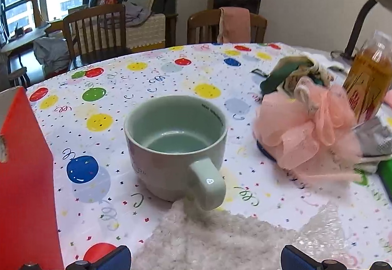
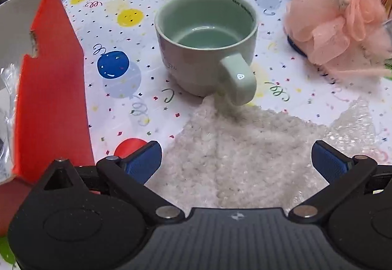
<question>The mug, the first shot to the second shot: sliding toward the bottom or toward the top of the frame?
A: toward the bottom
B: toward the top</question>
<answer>B: toward the top</answer>
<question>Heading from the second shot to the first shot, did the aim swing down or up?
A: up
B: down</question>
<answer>A: up</answer>
